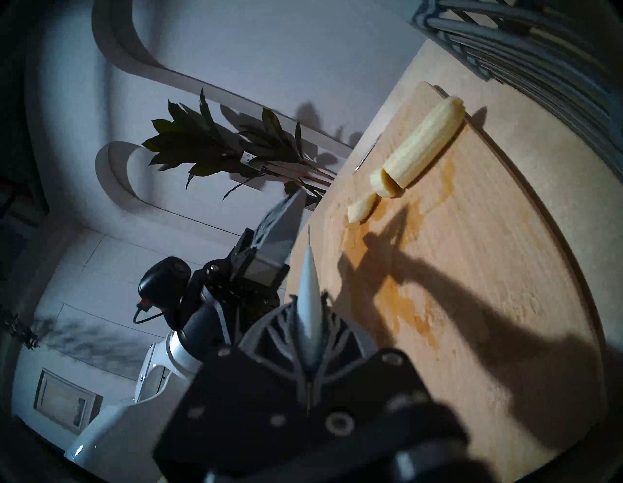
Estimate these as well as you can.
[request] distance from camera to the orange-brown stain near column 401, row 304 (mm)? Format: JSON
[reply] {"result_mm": 181}
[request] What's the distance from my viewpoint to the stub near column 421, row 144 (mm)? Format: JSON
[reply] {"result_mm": 190}
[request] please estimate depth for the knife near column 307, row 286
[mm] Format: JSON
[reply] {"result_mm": 115}
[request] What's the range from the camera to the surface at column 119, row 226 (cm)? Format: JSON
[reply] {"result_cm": 208.9}
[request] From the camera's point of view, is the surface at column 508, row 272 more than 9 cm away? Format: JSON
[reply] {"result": true}
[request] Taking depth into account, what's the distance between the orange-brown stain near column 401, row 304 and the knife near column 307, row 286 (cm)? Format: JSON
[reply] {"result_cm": 10.2}
